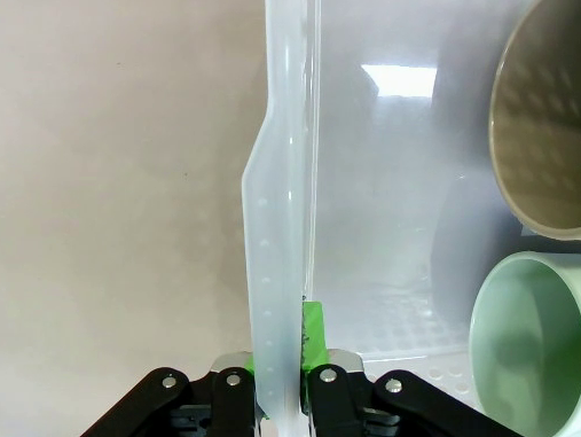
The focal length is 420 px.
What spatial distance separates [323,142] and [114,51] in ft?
0.30

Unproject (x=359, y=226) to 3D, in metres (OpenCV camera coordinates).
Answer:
(0.030, 0.004, 0.182)

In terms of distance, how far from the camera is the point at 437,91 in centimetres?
15.9

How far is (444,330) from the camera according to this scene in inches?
8.29

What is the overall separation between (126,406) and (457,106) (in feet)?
0.53

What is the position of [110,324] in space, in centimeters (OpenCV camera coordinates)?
(-9.7, 5.8, 20.7)

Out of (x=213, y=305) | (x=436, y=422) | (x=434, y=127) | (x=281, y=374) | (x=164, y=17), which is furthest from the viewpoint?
(x=213, y=305)

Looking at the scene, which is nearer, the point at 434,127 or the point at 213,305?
the point at 434,127

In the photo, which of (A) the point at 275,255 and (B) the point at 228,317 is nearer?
(A) the point at 275,255

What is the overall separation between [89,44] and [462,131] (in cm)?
15.8

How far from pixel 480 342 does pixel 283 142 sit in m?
0.16

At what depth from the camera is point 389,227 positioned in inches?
7.20

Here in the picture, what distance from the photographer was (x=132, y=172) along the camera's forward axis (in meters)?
0.17

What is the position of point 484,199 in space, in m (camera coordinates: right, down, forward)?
(0.090, -0.009, 0.178)

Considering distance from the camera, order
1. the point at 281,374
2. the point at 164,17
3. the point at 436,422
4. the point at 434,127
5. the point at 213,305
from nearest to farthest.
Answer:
1. the point at 436,422
2. the point at 281,374
3. the point at 164,17
4. the point at 434,127
5. the point at 213,305

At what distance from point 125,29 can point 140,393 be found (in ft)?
0.42

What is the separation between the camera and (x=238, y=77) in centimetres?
14.9

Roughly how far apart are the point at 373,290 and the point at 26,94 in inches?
7.22

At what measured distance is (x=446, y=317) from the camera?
8.12 inches

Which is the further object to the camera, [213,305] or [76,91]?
[213,305]

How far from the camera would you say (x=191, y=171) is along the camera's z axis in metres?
0.17

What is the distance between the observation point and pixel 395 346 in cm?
21.5

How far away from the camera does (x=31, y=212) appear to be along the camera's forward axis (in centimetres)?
17.5
